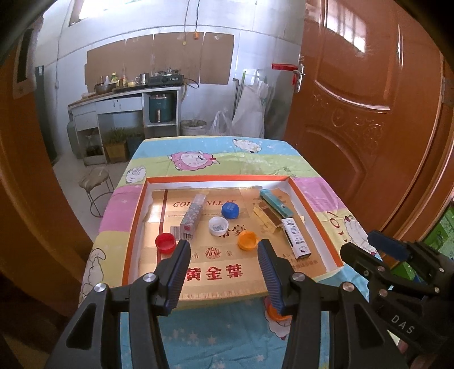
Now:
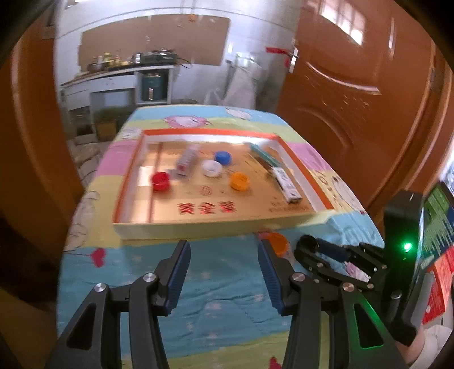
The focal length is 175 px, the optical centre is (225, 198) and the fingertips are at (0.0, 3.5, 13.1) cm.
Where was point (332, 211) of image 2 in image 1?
[341, 267]
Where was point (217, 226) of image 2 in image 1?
[224, 294]
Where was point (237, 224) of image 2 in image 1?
[244, 292]
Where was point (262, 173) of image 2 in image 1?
[271, 226]
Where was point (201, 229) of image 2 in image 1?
[207, 296]
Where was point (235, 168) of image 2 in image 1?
[243, 222]
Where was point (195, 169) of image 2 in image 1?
[201, 225]
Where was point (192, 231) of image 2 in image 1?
[198, 299]
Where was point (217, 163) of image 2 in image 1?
[224, 220]
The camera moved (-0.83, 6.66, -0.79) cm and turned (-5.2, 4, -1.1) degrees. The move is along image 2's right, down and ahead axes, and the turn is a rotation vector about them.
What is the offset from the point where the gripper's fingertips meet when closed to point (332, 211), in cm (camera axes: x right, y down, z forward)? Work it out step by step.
In image 1: (341, 267)
Lens distortion: too large to triangulate
Estimated depth: about 22.6 cm
Right of the camera: about 16.0 cm
Down from the camera: about 1.9 cm
From the fingertips = (right, down, depth) - fingertips = (16.0, 1.9, 22.6) - (0.0, 3.5, 13.1) = (16.0, -1.6, 9.5) cm
Between the fingers? no
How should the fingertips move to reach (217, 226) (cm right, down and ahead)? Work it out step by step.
In image 1: (224, 294)
Lens distortion: too large to triangulate
Estimated depth: about 18.9 cm
Right of the camera = (x - centre x) * depth / focal length = (217 - 225) * 18.9 / 175 = -0.9 cm
Down from the camera = (y - centre y) * depth / focal length = (226 - 198) * 18.9 / 175 = 3.0 cm
From the fingertips = (right, down, depth) - fingertips = (-0.9, 3.0, 18.9) - (0.0, 3.5, 13.1) = (-0.9, -0.5, 5.8) cm
Between the fingers? no
